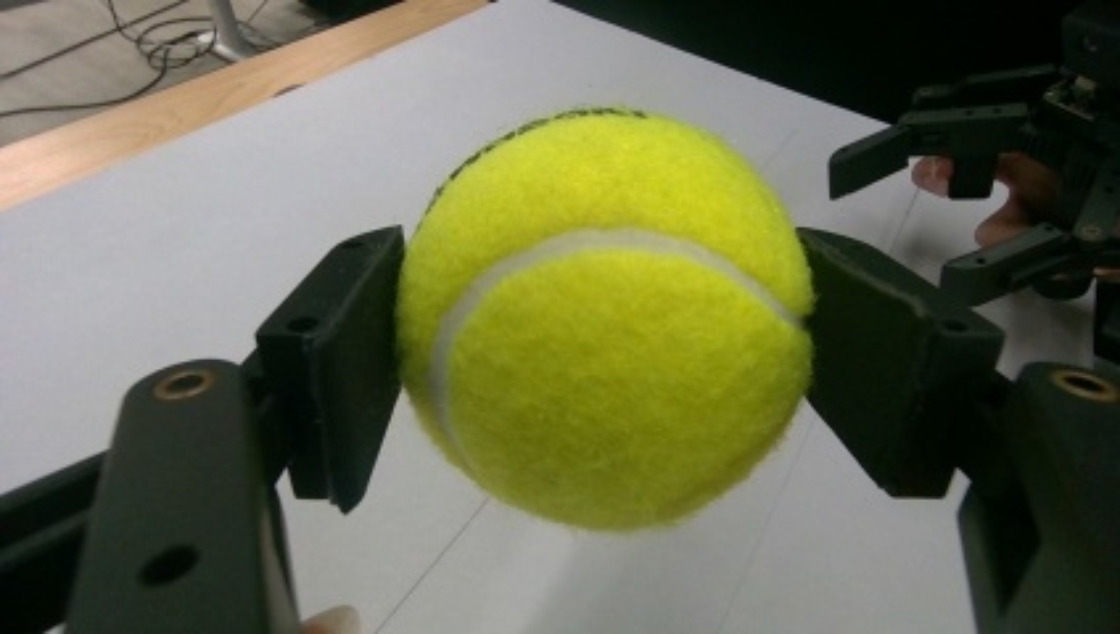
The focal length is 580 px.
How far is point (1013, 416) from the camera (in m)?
0.07
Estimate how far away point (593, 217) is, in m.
0.08
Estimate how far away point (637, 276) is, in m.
0.07
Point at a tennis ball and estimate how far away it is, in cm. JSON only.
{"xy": [603, 302], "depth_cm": 7.5}
